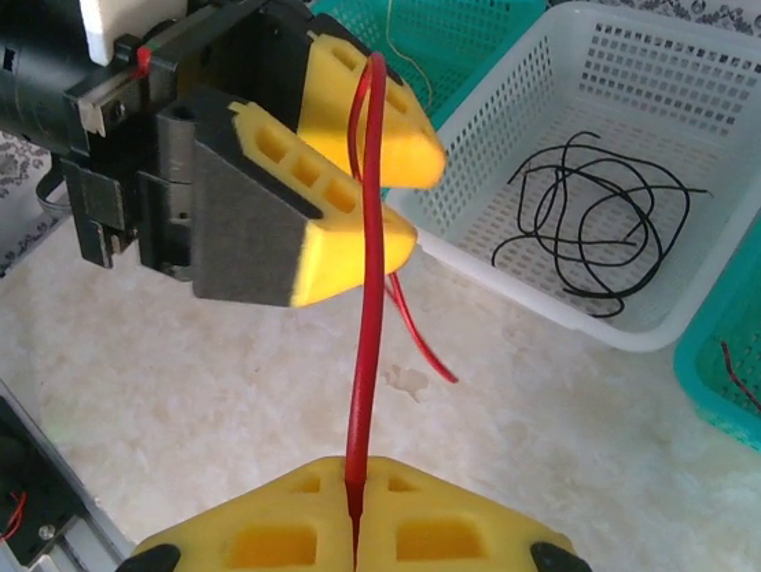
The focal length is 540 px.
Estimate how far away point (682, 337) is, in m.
0.381
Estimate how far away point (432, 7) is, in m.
0.695
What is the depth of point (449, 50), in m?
0.712
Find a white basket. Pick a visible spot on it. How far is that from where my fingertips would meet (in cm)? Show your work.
Where the fingertips would meet: pixel (348, 486), depth ≈ 9.3 cm
White basket: pixel (679, 94), depth ≈ 56.0 cm
Forward = object depth - fingertip depth = 56.0 - 9.3 = 46.7 cm
Right of the fingertips ≈ 34.9 cm
Down from the fingertips ≈ -23.2 cm
Distance = √(forward² + right² + down²) = √(46.7² + 34.9² + (-23.2)²) = 62.7 cm
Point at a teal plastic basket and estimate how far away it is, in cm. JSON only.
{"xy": [449, 21], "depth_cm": 69.1}
